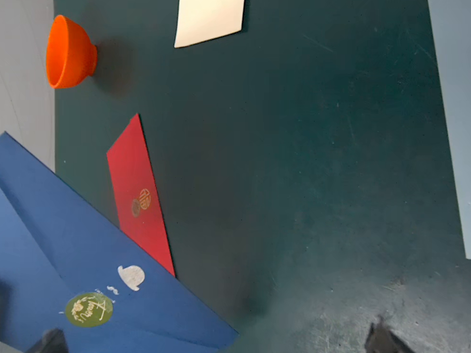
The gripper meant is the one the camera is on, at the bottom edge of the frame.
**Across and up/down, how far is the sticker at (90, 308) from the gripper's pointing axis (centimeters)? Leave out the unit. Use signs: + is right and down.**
-8, 9

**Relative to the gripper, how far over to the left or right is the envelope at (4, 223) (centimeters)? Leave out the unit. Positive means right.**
-12

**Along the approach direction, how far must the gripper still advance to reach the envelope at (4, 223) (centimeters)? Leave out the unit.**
8

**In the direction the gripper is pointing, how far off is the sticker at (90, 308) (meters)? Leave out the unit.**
0.09

